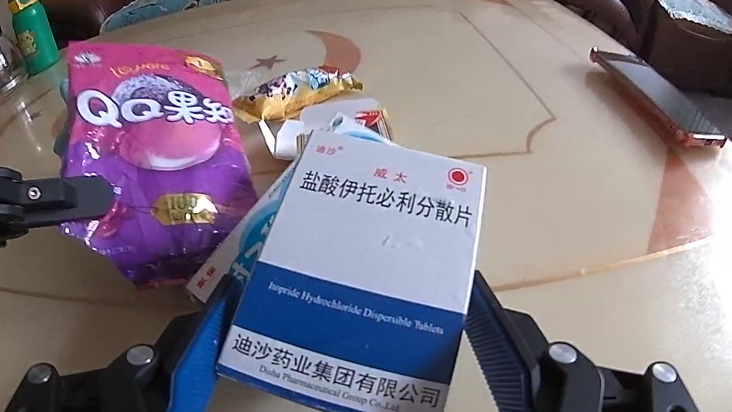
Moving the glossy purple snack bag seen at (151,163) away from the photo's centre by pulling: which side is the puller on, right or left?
Left.

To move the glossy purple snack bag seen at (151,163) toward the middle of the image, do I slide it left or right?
Right.

